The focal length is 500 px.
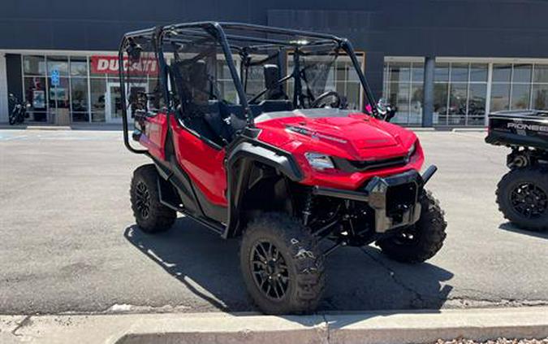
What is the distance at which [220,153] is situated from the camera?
14.9 ft

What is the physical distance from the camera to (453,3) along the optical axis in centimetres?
2580

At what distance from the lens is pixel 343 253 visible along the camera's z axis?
5.57m

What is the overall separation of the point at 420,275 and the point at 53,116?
26.8 m

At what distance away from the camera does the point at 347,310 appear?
163 inches

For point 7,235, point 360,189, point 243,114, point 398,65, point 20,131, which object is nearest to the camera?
point 360,189

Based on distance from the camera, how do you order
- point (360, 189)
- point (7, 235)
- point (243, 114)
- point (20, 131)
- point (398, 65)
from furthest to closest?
point (398, 65) > point (20, 131) > point (7, 235) > point (243, 114) > point (360, 189)

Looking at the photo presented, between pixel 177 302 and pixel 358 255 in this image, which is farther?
pixel 358 255

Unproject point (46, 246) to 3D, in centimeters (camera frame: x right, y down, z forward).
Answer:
(-260, 85, 569)

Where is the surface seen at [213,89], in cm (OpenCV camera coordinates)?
(-61, -84, 508)

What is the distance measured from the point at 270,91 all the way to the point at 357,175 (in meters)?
2.13

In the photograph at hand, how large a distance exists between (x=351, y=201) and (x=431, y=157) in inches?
446

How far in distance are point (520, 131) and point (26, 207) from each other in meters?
7.13

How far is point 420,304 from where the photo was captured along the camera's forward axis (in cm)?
427

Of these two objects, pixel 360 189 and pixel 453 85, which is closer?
pixel 360 189

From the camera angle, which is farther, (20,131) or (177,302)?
(20,131)

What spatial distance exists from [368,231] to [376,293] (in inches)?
26.9

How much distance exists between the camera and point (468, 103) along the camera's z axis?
29906 mm

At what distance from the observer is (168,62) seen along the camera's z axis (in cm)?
525

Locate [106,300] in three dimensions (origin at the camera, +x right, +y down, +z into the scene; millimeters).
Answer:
(-1434, 1100, 4258)

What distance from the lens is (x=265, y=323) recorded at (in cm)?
364

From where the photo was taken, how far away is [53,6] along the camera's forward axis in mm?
24406

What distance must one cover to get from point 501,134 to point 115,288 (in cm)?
530
